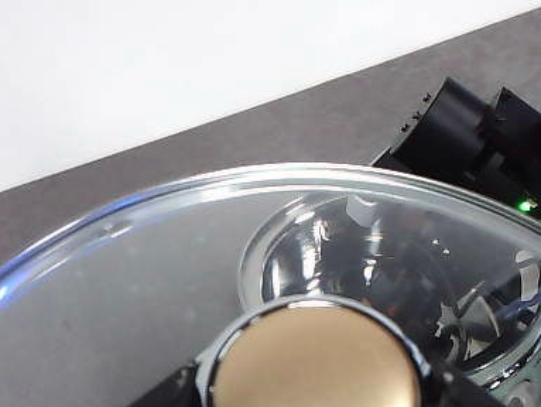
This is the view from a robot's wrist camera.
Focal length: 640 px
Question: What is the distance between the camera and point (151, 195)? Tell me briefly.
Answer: The range from the camera to point (151, 195) is 203 mm.

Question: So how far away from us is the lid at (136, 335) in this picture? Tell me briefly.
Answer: Looking through the camera, the lid at (136, 335) is about 192 mm away.

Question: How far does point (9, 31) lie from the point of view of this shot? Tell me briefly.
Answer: In camera coordinates, point (9, 31) has a depth of 793 mm.

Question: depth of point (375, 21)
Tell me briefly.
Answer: The distance from the camera to point (375, 21) is 992 mm.

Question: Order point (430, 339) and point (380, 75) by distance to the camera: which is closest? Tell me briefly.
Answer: Of point (430, 339) and point (380, 75), the camera is closer to point (430, 339).

